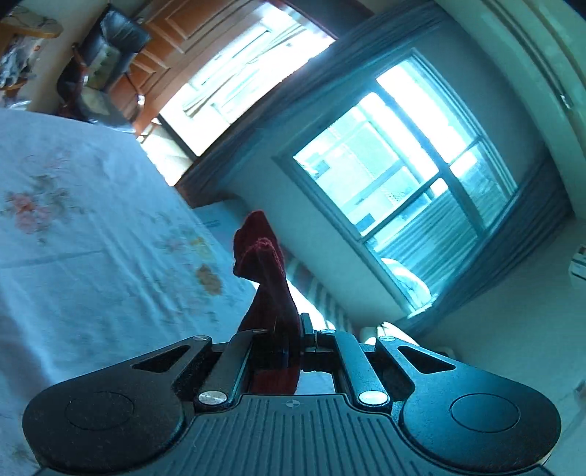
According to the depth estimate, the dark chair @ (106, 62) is 0.94 metres from the camera.
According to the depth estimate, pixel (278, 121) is 1.60 metres from the camera.
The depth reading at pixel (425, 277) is 2.04 metres.
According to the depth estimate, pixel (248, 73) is 2.93 metres from the camera.
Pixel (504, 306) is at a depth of 1.77 metres.
